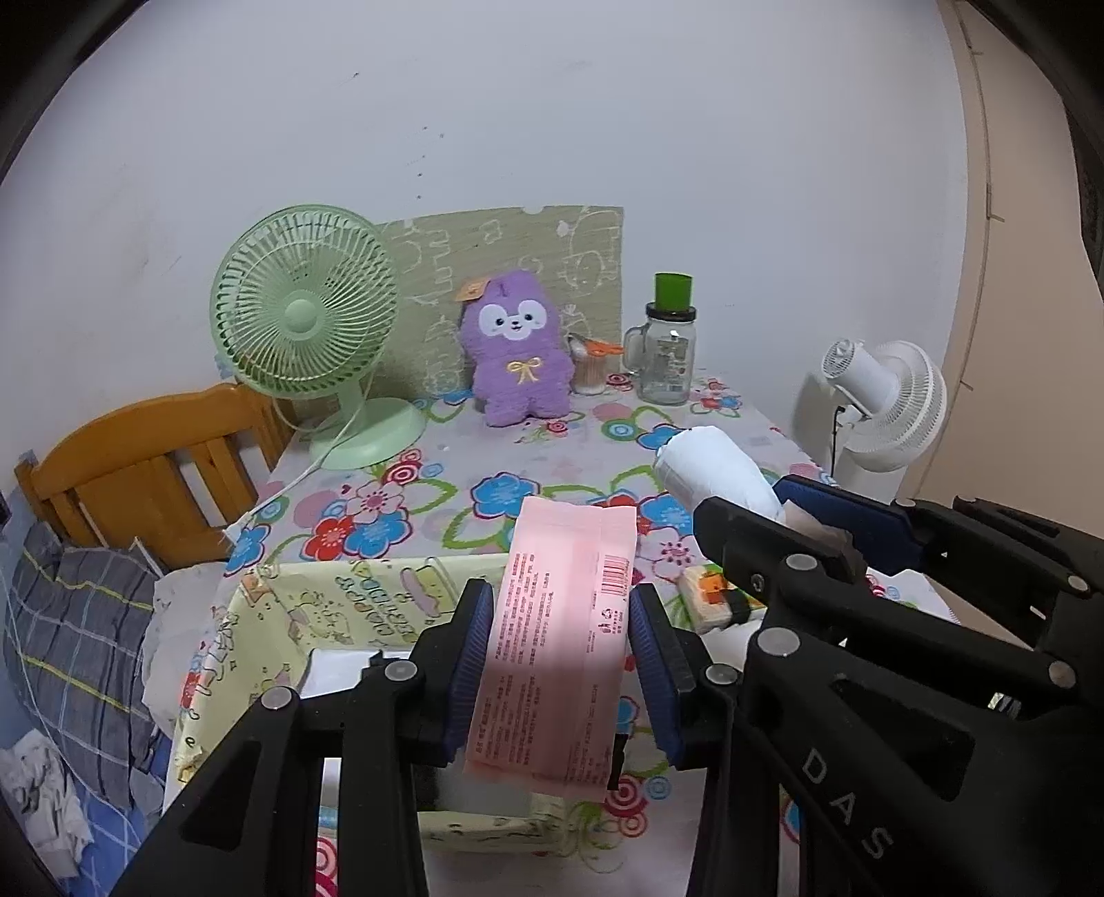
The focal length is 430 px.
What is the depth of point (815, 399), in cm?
85.0
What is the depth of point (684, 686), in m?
0.072
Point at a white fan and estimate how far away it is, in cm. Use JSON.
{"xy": [898, 390], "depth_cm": 61.7}
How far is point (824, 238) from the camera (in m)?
0.623
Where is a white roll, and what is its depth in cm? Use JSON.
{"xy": [699, 465], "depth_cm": 13.5}
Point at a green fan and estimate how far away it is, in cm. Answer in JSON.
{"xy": [304, 294], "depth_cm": 33.0}
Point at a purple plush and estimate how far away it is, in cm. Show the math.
Pixel: (511, 328)
Edges: (473, 359), (560, 337)
Apparent span = sqrt((560 - 473)^2 + (359 - 337)^2) = 90 px
True span ≈ 12.2 cm
Depth = focal length * true span / apparent span = 430 * 12.2 / 90 = 58.3 cm
